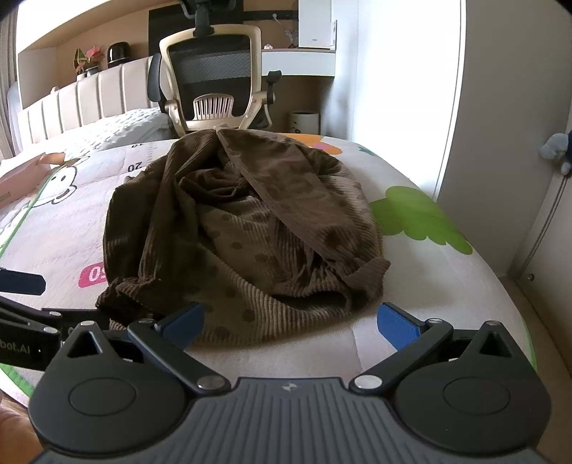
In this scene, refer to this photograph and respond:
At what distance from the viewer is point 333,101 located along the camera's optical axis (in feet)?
5.110

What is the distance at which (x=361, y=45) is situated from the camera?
3.134 feet

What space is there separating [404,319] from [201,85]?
52.27 inches

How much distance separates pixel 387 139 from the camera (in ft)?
3.007

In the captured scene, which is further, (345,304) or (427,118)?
(427,118)

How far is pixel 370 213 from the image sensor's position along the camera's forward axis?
270mm

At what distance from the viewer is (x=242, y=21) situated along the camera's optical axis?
145.6 centimetres

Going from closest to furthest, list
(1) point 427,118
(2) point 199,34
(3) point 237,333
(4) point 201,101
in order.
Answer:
(3) point 237,333 < (1) point 427,118 < (2) point 199,34 < (4) point 201,101

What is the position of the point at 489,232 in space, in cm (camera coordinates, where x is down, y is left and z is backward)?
(-4.2, -67.8, -73.6)

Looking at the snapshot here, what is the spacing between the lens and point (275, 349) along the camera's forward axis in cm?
17.7

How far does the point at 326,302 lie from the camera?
205 mm

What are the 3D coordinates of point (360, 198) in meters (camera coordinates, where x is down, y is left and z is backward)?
(-0.052, -0.079, -0.293)

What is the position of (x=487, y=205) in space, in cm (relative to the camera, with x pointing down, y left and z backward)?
(-12.2, -61.1, -66.6)

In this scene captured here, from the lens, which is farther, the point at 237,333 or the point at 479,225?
the point at 479,225

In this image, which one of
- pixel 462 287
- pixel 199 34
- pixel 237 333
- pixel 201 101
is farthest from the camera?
pixel 201 101

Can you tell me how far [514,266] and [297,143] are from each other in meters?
1.085

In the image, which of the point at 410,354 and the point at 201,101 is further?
the point at 201,101

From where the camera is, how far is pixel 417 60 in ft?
1.944

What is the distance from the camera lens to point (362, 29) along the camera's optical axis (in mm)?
908

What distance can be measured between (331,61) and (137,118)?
1.169 m

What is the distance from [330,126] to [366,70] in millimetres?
730

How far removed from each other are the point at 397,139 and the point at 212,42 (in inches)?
34.22

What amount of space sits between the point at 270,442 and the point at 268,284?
171 millimetres
